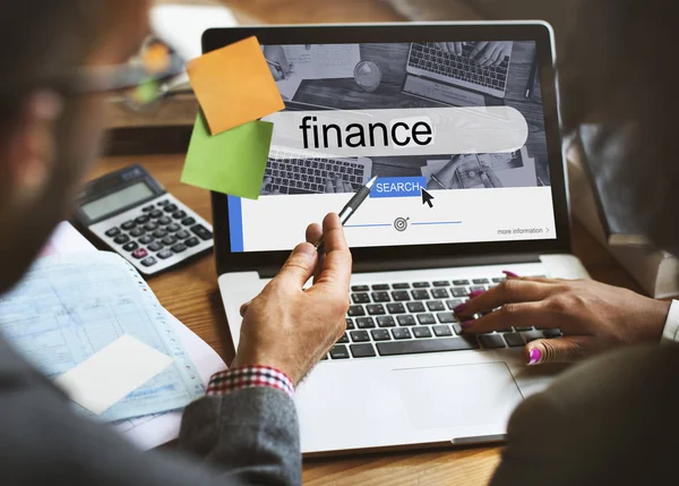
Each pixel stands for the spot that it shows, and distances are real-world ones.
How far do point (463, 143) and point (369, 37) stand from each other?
6.9 inches

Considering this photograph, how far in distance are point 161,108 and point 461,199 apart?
480 mm

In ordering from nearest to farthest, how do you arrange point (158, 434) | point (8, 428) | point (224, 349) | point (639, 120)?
point (8, 428) → point (639, 120) → point (158, 434) → point (224, 349)

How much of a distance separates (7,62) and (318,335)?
1.39 feet

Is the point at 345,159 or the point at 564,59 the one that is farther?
the point at 345,159

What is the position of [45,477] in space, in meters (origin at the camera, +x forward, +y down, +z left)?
(0.40, 0.12, 0.16)

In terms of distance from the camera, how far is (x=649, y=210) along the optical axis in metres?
0.51

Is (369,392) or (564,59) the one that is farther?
(369,392)

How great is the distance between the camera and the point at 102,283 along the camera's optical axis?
0.86 m

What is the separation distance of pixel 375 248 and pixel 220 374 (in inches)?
12.6

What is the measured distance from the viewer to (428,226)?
0.94 meters

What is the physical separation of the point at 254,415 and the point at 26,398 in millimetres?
216

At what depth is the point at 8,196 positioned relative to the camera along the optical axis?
0.43 m

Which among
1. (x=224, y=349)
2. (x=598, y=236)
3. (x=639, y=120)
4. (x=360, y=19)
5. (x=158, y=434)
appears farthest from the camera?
(x=360, y=19)

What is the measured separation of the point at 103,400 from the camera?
28.3 inches

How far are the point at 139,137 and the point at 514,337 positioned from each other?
625 mm

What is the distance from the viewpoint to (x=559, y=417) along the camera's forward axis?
0.53 m

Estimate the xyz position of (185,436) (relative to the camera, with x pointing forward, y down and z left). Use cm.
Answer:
(64, 16, 13)

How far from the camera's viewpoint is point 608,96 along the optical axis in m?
0.51

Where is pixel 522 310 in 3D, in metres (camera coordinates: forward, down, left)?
(0.84, 0.08, -0.20)

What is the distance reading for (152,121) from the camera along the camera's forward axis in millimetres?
1127

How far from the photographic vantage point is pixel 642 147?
1.60 ft

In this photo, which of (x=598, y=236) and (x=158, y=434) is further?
(x=598, y=236)
